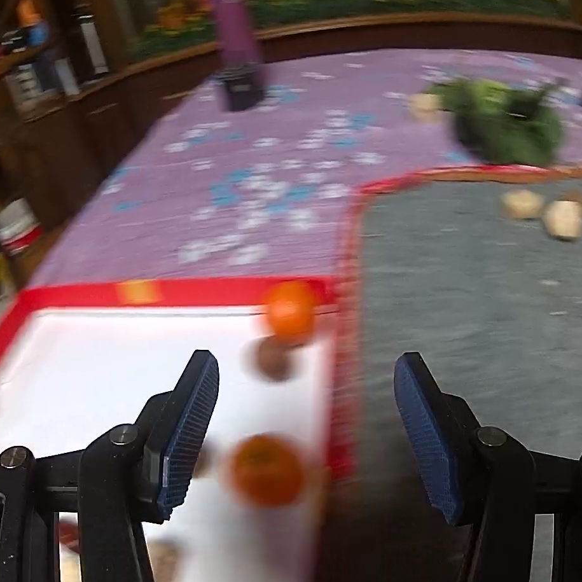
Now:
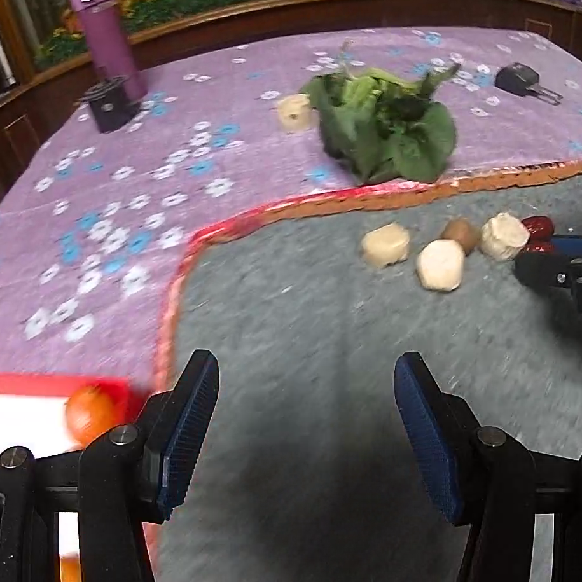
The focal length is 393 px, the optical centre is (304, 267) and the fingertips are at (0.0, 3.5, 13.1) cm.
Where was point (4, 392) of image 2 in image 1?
[169, 303]
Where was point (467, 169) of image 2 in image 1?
[572, 162]
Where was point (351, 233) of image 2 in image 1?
[492, 196]
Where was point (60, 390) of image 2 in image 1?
[251, 295]
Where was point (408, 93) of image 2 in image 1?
[529, 98]
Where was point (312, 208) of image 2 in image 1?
[459, 175]
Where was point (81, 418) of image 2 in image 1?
[292, 307]
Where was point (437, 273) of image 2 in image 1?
[563, 224]
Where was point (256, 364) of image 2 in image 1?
[433, 279]
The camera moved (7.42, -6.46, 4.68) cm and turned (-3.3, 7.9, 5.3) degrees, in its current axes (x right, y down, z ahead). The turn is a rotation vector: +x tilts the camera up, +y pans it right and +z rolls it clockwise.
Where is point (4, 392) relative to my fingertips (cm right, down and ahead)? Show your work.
In image 1: (169, 303)
Lens distortion: too large to triangulate
Depth ≈ 19.7 cm
Right of the camera ≈ -20.3 cm
Down from the camera ≈ 8.4 cm
Offset = (right, down, depth) - fingertips = (-20.3, 8.4, 19.7) - (0.0, 3.5, 13.1) = (-20.3, 4.9, 6.6) cm
Between the fingers? no
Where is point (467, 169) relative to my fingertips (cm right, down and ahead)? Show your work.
In image 1: (572, 162)
Lens distortion: too large to triangulate
Depth ≈ 28.1 cm
Right of the camera ≈ 12.7 cm
Down from the camera ≈ -7.6 cm
Offset = (right, down, depth) - fingertips = (12.7, -7.6, 28.1) - (0.0, 3.5, 13.1) = (12.7, -11.1, 15.0) cm
Between the fingers? no
